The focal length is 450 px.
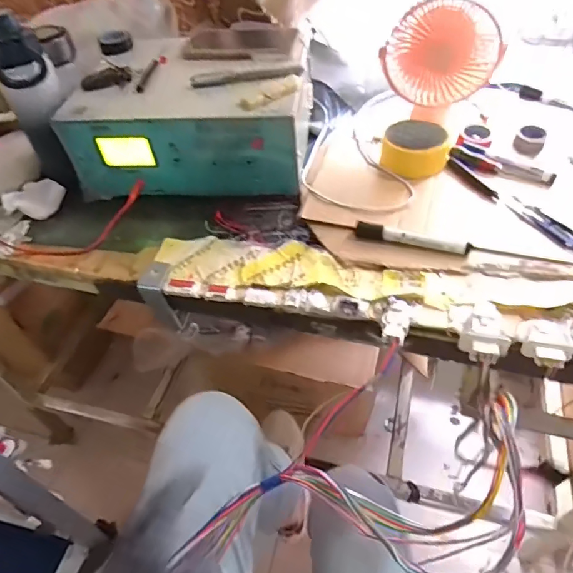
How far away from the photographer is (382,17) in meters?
0.81

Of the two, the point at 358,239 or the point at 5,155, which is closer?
the point at 358,239

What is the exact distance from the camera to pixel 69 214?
0.67 metres

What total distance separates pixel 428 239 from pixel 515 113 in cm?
34.3

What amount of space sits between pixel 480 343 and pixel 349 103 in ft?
1.64

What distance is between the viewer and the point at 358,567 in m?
0.50

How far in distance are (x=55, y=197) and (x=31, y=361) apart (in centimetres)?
54.1

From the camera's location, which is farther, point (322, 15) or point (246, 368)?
point (246, 368)

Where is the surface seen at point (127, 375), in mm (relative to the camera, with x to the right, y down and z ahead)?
(-462, 259, 1310)

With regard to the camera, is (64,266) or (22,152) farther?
(22,152)

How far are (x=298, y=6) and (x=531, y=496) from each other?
42.64 inches

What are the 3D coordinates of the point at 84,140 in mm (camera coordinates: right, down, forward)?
(-265, -191, 591)

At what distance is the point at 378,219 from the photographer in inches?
22.16

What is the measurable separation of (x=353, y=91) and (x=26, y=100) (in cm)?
49.6

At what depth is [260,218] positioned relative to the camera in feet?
2.03

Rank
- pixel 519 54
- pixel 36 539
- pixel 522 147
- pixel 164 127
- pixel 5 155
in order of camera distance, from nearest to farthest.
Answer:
pixel 164 127, pixel 522 147, pixel 5 155, pixel 519 54, pixel 36 539

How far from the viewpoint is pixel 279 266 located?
0.53 metres

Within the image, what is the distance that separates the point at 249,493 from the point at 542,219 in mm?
451

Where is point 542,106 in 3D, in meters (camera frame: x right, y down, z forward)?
(0.398, -0.281, 0.702)

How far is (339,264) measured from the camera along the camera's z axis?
1.701 ft

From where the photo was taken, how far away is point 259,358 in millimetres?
852

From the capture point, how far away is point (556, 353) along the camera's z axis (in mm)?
413

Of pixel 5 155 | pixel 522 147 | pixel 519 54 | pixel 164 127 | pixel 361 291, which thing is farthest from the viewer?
pixel 519 54
